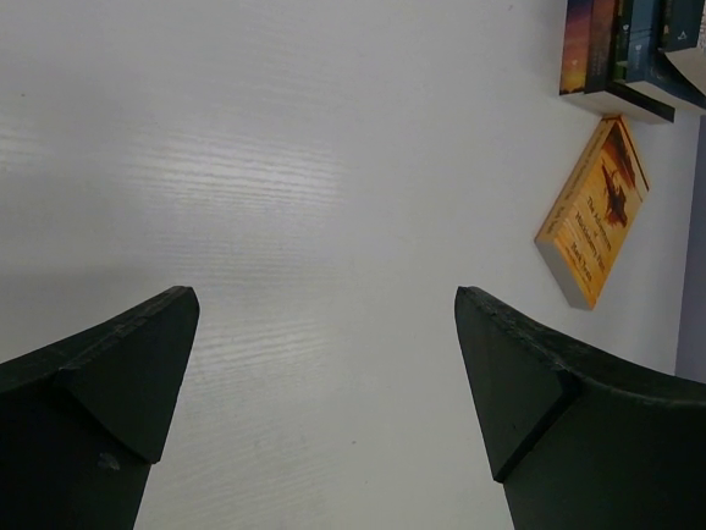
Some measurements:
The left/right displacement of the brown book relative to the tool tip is 0.229 m right.
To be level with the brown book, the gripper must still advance 0.201 m.
